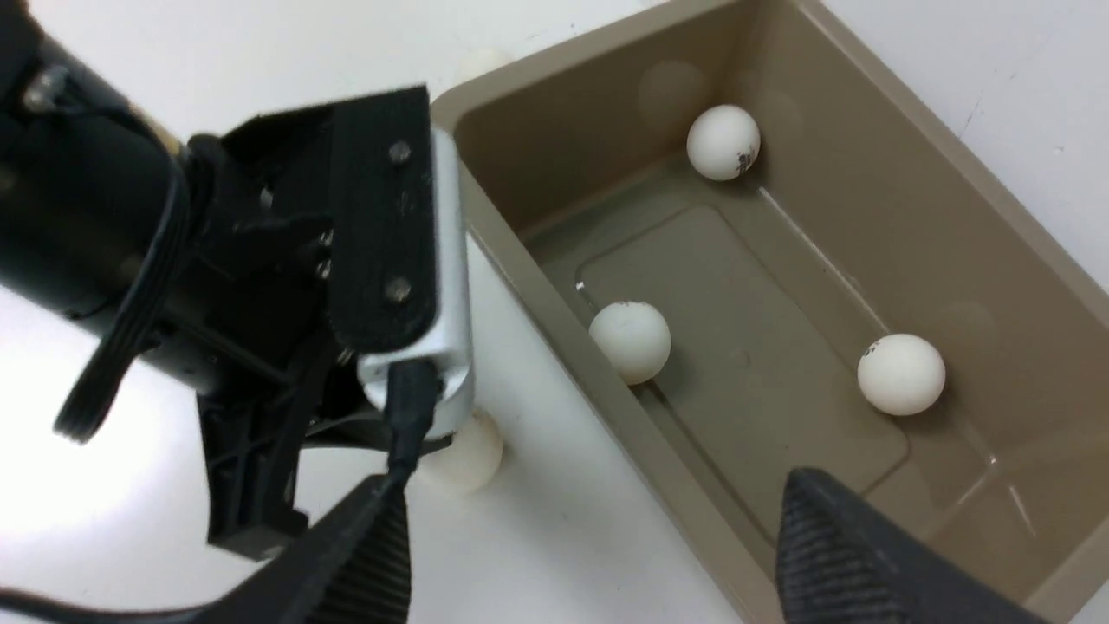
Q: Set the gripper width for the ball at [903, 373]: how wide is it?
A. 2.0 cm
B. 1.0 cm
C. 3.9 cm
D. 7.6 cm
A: C.
